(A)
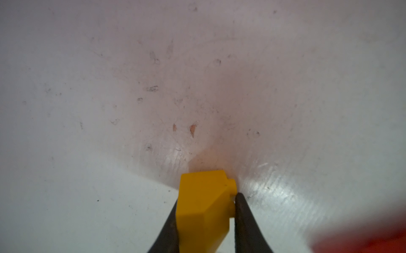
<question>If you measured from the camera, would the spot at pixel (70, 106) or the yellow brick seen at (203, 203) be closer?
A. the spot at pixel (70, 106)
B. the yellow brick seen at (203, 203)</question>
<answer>B</answer>
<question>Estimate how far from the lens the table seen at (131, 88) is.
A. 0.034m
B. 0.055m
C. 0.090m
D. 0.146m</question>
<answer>C</answer>
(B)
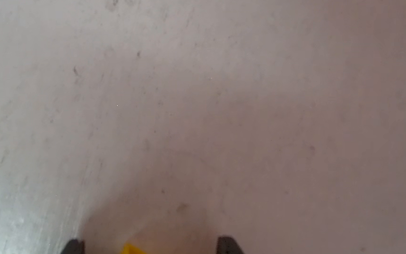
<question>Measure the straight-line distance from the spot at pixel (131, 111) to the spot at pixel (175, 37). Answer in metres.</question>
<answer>0.025m</answer>
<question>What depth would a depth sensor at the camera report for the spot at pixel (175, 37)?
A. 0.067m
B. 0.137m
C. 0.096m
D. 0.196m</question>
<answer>C</answer>
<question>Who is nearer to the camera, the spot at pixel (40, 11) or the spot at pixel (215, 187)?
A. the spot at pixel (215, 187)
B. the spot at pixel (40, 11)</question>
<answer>B</answer>
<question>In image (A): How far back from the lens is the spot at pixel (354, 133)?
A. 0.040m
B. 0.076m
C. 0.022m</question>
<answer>B</answer>
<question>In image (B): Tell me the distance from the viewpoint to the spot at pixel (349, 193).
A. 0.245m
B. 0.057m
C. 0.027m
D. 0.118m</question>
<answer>D</answer>
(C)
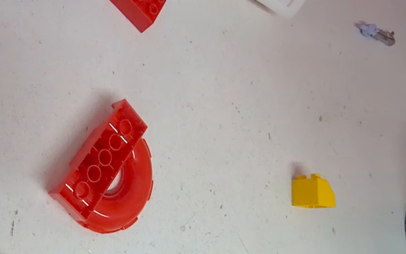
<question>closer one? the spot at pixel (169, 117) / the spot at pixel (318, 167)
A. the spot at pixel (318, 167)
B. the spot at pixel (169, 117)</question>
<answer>B</answer>
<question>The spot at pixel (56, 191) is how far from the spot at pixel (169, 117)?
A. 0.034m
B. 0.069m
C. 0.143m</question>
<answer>C</answer>
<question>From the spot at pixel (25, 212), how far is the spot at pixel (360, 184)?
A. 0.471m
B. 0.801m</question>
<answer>A</answer>
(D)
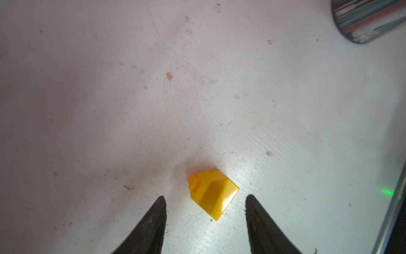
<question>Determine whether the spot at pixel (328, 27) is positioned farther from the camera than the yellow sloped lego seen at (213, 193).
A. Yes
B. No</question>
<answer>A</answer>
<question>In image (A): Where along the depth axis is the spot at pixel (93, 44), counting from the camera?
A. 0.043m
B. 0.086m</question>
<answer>B</answer>
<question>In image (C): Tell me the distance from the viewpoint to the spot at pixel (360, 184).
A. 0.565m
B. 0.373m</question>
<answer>A</answer>
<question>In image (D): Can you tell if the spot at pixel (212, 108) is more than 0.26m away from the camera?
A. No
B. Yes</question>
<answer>A</answer>
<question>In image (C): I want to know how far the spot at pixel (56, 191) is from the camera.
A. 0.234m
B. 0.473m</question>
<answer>A</answer>
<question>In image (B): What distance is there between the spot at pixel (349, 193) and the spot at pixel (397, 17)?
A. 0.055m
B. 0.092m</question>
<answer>A</answer>
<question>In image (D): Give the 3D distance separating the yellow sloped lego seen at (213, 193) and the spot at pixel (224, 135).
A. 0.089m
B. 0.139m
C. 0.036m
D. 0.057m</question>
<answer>D</answer>
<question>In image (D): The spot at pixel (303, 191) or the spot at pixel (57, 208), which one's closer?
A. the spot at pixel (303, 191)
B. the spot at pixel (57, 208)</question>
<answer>B</answer>
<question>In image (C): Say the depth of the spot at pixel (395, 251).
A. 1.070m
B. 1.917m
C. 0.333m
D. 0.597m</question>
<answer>D</answer>
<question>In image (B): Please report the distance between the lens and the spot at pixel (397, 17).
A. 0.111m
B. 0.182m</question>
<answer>A</answer>
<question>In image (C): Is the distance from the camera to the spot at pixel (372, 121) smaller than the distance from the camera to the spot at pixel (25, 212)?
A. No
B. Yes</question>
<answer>A</answer>
